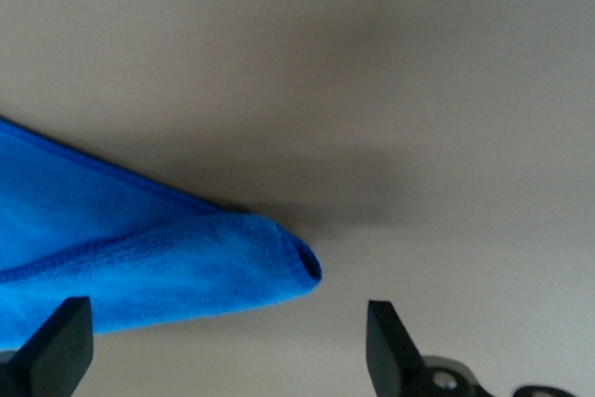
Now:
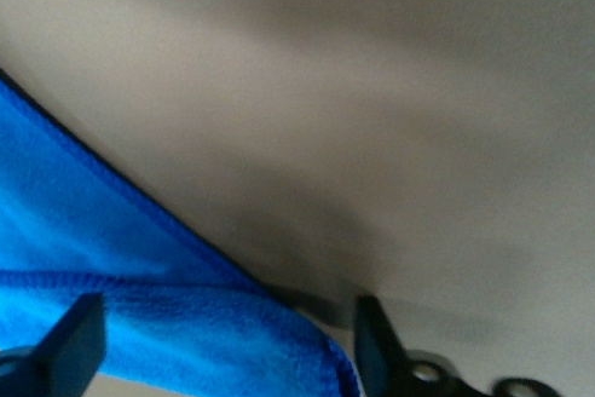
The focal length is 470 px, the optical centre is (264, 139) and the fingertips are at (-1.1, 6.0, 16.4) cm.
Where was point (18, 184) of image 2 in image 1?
[11, 186]
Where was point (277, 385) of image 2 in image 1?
[256, 273]
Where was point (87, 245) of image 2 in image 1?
[80, 217]
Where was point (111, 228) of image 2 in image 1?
[96, 198]
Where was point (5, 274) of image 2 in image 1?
[16, 269]
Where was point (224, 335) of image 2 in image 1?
[206, 248]
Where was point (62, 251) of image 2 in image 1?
[61, 231]
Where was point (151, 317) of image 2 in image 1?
[147, 254]
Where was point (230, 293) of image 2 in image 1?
[201, 217]
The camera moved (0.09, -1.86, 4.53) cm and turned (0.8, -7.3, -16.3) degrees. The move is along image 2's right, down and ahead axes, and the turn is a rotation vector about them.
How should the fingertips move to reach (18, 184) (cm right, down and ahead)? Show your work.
In image 1: (11, 186)
Lens distortion: small
With the camera's turn undone = (11, 186) rotated by (-0.8, 7.3, 16.3) degrees = (79, 129)
Parallax in x = 79 - 18 = 61 px
Pixels from centre = 79 - 264 = -185 px
Depth = (focal length * move right - pixels from centre * move ahead) / parallax = (470 * 0.09 - (-185) * 4.53) / 61 = (42.3 - (-838.05)) / 61 = 880.35 / 61 = 14.4 cm
Right of the camera = (x - centre x) * depth / focal length = (18 - 264) * 14.4 / 470 = -7.5 cm
Down from the camera = (y - centre y) * depth / focal length = (184 - 139) * 14.4 / 470 = 1.4 cm
From the fingertips = (right, down, depth) - fingertips = (-7.5, 1.4, 14.4) - (-1.1, 6.0, 16.4) = (-6.4, -4.6, -2.0) cm
Between the fingers? no
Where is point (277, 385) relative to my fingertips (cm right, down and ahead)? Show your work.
In image 1: (256, 273)
Lens distortion: small
With the camera's turn undone = (256, 273) rotated by (-0.8, 7.3, 16.3) degrees = (277, 281)
Parallax in y = 281 - 385 = -104 px
Pixels from centre = 281 - 139 = 142 px
Depth = (focal length * move down - pixels from centre * move ahead) / parallax = (470 * (-1.86) - 142 * 4.53) / (-104) = (-874.2 - 643.26) / (-104) = -1517.46 / (-104) = 14.6 cm
Right of the camera = (x - centre x) * depth / focal length = (277 - 264) * 14.6 / 470 = 0.4 cm
Down from the camera = (y - centre y) * depth / focal length = (385 - 139) * 14.6 / 470 = 7.6 cm
From the fingertips = (right, down, depth) - fingertips = (0.4, 7.6, 14.6) - (-1.1, 6.0, 16.4) = (1.5, 1.6, -1.8) cm
Between the fingers? maybe
